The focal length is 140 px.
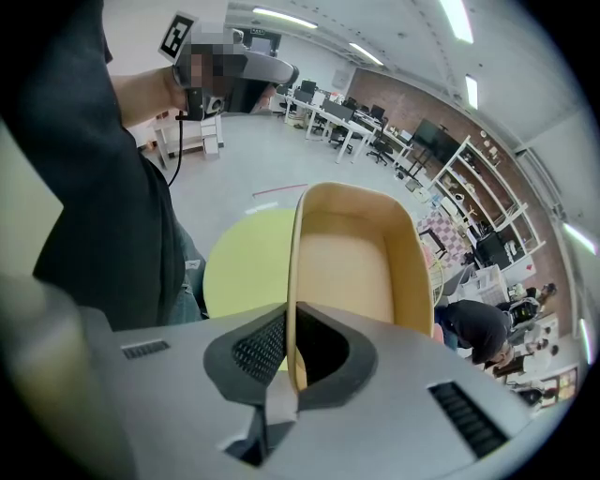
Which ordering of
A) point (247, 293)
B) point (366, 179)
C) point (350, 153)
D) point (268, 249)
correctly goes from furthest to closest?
point (350, 153), point (366, 179), point (268, 249), point (247, 293)

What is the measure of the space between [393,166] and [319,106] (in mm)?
2881

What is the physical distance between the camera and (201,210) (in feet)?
4.689

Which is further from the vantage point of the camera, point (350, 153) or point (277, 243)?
point (350, 153)

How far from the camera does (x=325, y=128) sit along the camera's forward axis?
3396mm

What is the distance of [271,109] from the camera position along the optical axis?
12.807 ft

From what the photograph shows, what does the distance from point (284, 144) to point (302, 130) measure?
1.359 metres

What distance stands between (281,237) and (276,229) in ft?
0.150

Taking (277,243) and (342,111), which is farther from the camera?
(342,111)

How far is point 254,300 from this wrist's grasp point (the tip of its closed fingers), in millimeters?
367

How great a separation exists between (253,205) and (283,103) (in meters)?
4.474

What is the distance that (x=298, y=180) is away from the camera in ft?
6.769

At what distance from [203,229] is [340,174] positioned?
93.42 inches

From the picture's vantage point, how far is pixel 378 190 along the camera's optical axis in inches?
98.38

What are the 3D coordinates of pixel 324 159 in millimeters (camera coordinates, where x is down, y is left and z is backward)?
(-1538, -584, -2662)

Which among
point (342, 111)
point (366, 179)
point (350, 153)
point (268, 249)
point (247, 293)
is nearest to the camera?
point (247, 293)

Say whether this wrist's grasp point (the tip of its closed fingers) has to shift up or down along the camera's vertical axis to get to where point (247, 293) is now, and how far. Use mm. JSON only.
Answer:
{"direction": "down", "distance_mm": 135}

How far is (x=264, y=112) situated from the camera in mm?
3873

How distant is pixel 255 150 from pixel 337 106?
1785 mm

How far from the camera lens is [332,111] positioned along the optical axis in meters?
2.218

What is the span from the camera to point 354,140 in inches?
155.47

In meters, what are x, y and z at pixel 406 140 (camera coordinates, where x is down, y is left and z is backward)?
(-2.815, -3.259, -3.088)

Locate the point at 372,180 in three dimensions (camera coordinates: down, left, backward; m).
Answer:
(-1.162, -1.620, -2.685)

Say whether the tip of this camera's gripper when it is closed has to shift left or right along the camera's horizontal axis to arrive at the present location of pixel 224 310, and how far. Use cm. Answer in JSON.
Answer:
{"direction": "left", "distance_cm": 21.1}

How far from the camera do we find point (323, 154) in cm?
281.8

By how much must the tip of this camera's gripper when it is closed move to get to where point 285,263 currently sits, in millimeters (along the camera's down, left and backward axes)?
(51, 32, -400)

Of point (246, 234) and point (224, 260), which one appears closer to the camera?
point (224, 260)
